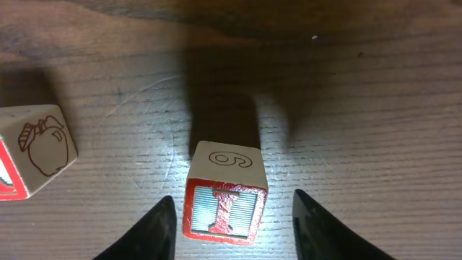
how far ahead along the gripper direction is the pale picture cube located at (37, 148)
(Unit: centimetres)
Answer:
0.8 cm
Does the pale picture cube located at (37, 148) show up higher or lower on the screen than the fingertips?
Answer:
Higher
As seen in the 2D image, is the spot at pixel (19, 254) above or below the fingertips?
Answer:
Below
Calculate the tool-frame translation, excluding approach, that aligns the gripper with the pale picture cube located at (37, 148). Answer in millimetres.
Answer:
Left by 76 mm; up by 26 mm
